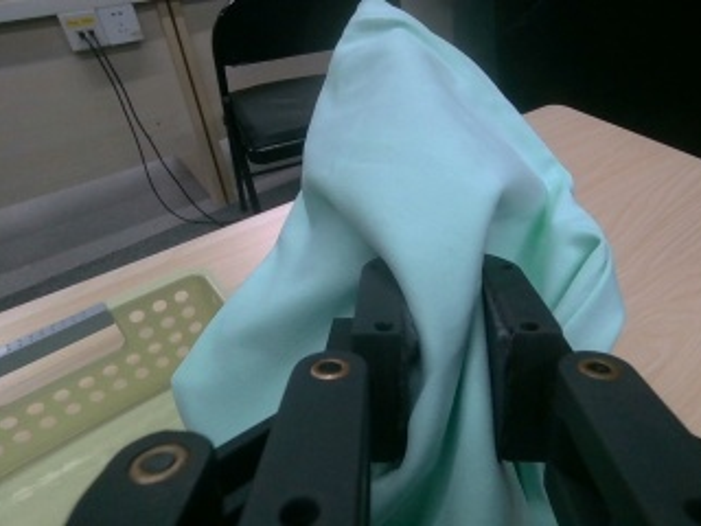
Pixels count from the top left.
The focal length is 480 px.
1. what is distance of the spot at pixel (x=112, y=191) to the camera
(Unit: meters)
1.569 meters.
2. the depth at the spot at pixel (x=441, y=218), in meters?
Estimated at 0.094 meters.
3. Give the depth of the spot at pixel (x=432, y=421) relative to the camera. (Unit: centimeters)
Roughly 8.2 centimeters.
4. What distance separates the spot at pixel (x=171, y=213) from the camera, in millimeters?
Roughly 1646 millimeters from the viewpoint.
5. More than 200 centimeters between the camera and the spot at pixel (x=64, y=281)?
No
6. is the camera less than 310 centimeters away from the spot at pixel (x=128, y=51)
Yes
